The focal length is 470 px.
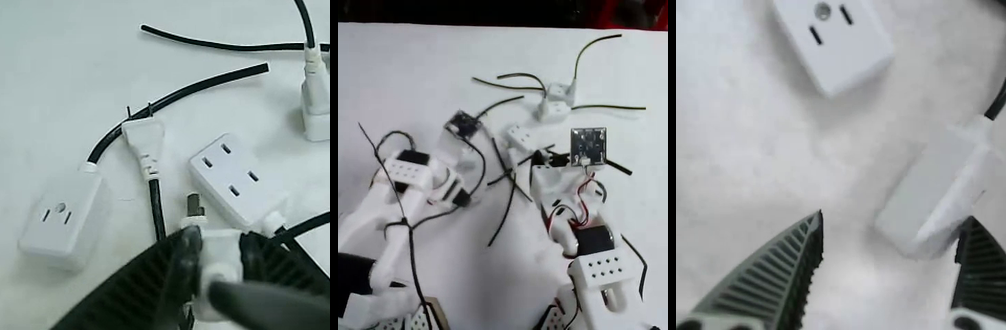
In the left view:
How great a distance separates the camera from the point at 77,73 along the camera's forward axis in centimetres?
33.5

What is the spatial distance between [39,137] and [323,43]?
18.6 centimetres

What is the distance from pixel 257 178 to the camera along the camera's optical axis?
0.232 metres

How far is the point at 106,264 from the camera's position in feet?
0.820

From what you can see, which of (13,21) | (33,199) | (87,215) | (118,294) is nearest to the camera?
(118,294)

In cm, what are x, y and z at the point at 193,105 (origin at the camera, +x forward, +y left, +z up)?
(29.2, -1.7, 3.7)

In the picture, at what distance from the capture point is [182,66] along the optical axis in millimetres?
312

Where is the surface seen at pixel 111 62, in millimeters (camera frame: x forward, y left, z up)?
(332, 36, 70)

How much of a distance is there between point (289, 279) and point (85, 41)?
0.285 meters

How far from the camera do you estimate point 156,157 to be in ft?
0.904

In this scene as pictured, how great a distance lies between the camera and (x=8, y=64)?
0.360 metres

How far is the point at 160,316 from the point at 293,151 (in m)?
0.177

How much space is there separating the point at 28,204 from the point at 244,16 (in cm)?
18.5

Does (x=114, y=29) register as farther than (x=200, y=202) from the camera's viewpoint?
Yes

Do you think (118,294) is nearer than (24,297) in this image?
Yes

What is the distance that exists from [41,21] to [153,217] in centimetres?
20.4

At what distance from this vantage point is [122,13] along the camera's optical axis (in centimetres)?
35.8

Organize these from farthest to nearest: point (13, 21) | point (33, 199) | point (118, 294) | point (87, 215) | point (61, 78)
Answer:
point (13, 21) > point (61, 78) > point (33, 199) > point (87, 215) > point (118, 294)

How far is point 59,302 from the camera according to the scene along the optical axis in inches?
9.67

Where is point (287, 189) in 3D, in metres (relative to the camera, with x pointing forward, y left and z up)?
(0.245, -0.064, -0.013)

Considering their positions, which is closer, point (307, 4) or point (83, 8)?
point (307, 4)

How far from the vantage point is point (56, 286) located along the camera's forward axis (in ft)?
0.824

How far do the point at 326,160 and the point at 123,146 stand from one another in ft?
0.390
